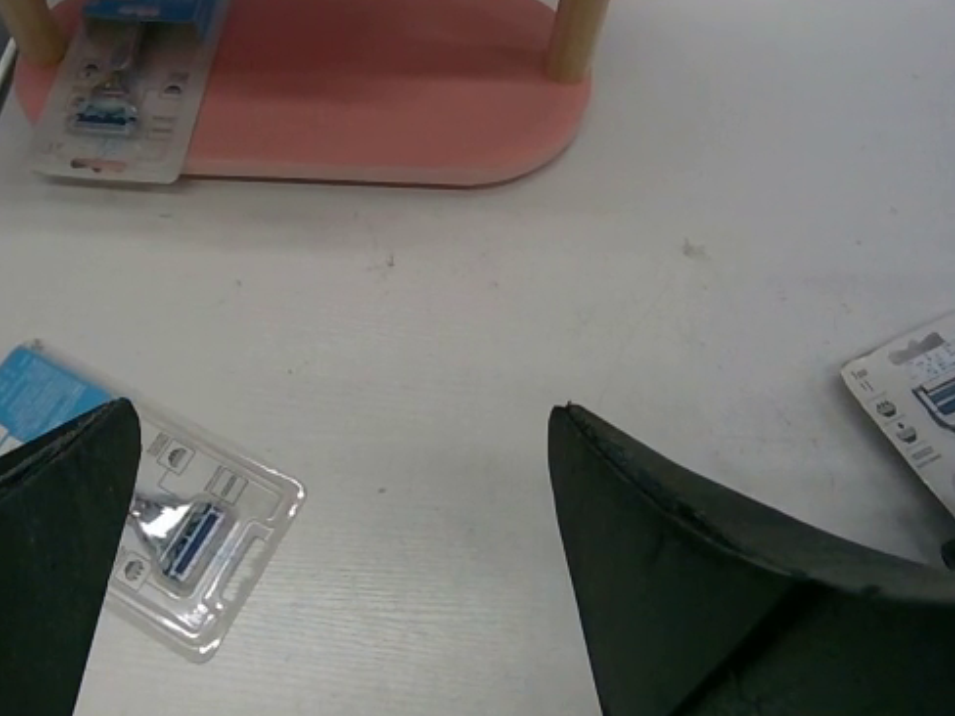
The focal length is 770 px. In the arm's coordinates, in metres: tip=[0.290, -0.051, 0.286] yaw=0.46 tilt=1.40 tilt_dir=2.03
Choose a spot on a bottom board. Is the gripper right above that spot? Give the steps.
Bottom board: at (347, 79)
Going straight down, the gripper lands at: (364, 625)
Offset right in the picture: about -0.017 m
Offset up in the picture: about 0.341 m
Picture right, in the arm's axes = (cos(yaw), sin(yaw)) = (cos(0.46), sin(0.46)) = (0.896, 0.444)
Picture up, in the arm's axes = (-sin(yaw), cos(yaw)) = (-0.444, 0.896)
Move = offset right * picture right + offset up * picture up = -0.017 * (0.896, 0.444) + 0.341 * (-0.444, 0.896) = (-0.167, 0.298) m
Goal = tip + move = (0.290, -0.051) + (-0.167, 0.298) = (0.123, 0.247) m
Length of the move = sqrt((-0.167)^2 + 0.298^2) = 0.342 m
Lined up (within 0.02 m)? 0.342 >= 0.02, so no
